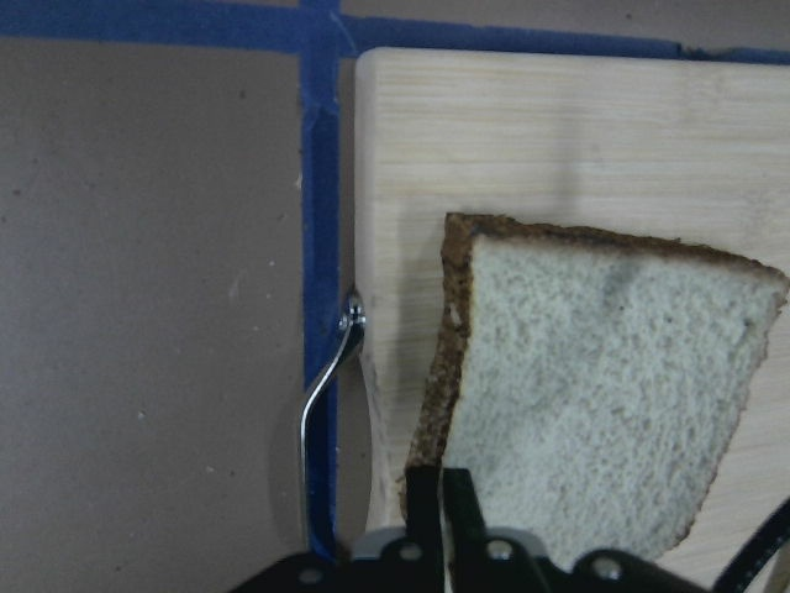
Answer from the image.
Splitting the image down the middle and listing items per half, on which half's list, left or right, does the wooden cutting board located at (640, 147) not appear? left
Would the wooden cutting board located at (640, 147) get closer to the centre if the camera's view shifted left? no
